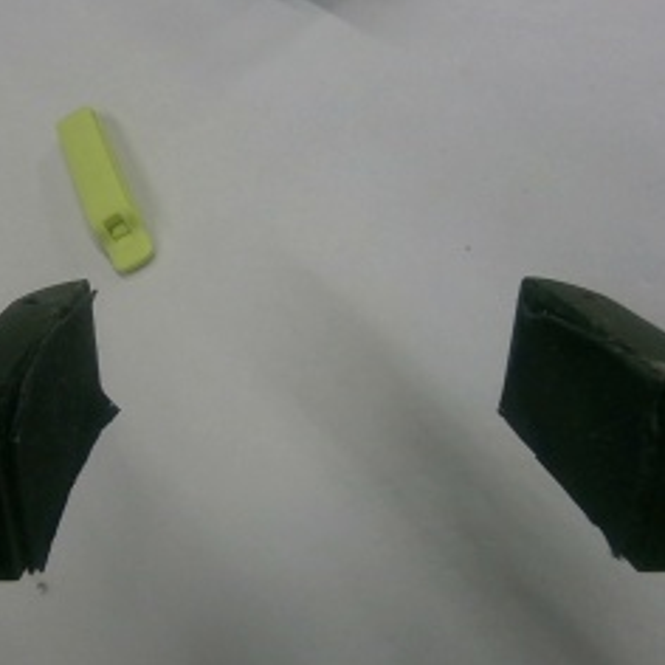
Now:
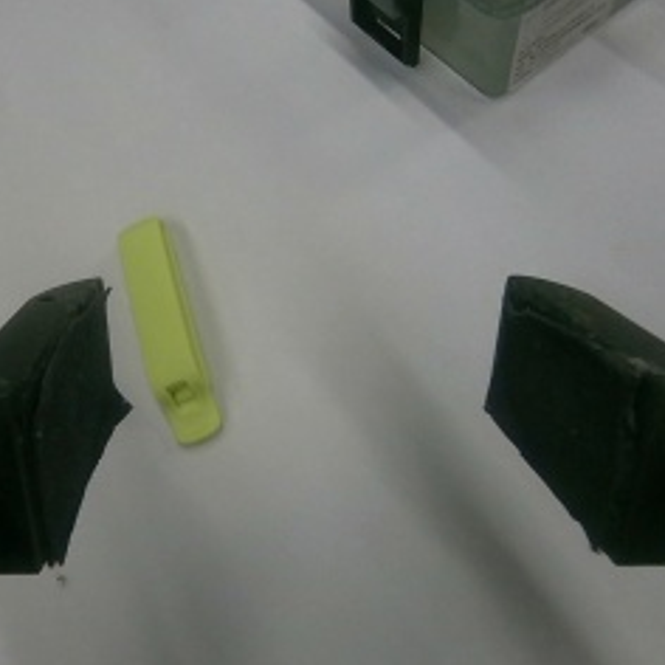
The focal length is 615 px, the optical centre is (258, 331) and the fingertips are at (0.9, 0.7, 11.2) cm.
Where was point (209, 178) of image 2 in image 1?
[133, 79]
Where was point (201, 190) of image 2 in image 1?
[127, 89]
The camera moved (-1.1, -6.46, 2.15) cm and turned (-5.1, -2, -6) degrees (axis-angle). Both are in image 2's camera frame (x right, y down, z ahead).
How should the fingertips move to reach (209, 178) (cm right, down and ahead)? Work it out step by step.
Same point in image 1: (133, 79)
Lens distortion: small
Corrected for the turn = (133, 79) rotated by (5.1, 2, 6) degrees = (181, 3)
Parallax in y = 3 − 178 = -175 px
Pixels from centre = 3 − 331 = -328 px
Depth = (focal length × move down − pixels from centre × move ahead) ÷ parallax = (615 × (-6.46) − (-328) × 2.15) ÷ (-175) = (-3972.9 − (-705.2)) ÷ (-175) = -3267.7 ÷ (-175) = 18.7 cm
Right of the camera = (x − centre x) × depth ÷ focal length = (209 − 258) × 18.7 ÷ 615 = -1.5 cm
Down from the camera = (y − centre y) × depth ÷ focal length = (178 − 331) × 18.7 ÷ 615 = -4.7 cm
From the fingertips = (right, down, depth) − fingertips = (-1.5, -4.7, 18.7) − (0.9, 0.7, 11.2) = (-2.4, -5.4, 7.5) cm
Would closing now pinch that exact spot? no
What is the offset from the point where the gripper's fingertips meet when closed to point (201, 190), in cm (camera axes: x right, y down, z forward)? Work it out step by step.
Same point in image 1: (127, 89)
Lens distortion: small
Corrected for the turn = (127, 89) rotated by (5.1, 2, 6) degrees = (174, 13)
Parallax in y = 13 − 190 = -177 px
Pixels from centre = 13 − 331 = -318 px
Depth = (focal length × move down − pixels from centre × move ahead) ÷ parallax = (615 × (-6.46) − (-318) × 2.15) ÷ (-177) = (-3972.9 − (-683.7)) ÷ (-177) = -3289.2 ÷ (-177) = 18.6 cm
Right of the camera = (x − centre x) × depth ÷ focal length = (201 − 258) × 18.6 ÷ 615 = -1.7 cm
Down from the camera = (y − centre y) × depth ÷ focal length = (190 − 331) × 18.6 ÷ 615 = -4.3 cm
From the fingertips = (right, down, depth) − fingertips = (-1.7, -4.3, 18.6) − (0.9, 0.7, 11.2) = (-2.6, -5.0, 7.4) cm
Would closing now pinch that exact spot? no
